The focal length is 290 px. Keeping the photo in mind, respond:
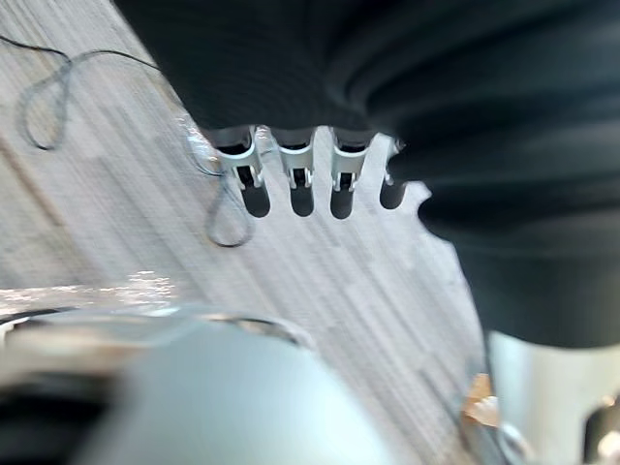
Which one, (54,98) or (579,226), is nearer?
(579,226)

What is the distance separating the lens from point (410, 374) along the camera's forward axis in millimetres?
783

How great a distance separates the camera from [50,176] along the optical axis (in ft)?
1.816

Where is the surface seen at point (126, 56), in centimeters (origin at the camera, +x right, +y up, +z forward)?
(-43.6, 42.0, 66.6)

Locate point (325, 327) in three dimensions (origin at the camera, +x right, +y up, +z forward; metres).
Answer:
(0.019, -0.209, 0.710)

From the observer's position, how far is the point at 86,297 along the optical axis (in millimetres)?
521

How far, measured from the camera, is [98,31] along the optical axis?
653mm

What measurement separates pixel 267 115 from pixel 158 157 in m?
0.671

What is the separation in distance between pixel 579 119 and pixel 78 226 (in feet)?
2.292

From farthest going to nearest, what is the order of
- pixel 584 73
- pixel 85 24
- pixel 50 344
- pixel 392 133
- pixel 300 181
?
pixel 85 24, pixel 50 344, pixel 300 181, pixel 392 133, pixel 584 73

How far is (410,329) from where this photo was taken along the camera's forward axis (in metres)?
0.813

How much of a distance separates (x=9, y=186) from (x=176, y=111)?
0.344 metres

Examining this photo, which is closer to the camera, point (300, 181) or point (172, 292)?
point (300, 181)

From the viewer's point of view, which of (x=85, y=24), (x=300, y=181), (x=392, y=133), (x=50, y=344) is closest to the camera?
(x=392, y=133)

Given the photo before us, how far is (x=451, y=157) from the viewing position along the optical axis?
0.060m

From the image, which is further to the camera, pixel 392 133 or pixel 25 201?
pixel 25 201

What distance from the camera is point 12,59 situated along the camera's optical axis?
573mm

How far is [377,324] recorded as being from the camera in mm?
775

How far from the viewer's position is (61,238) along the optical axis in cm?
52.8

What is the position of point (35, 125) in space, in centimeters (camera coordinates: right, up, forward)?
(-55.0, 22.6, 56.6)

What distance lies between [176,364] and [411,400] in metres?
0.726

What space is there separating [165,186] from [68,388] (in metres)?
0.516

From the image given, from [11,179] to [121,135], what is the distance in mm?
205
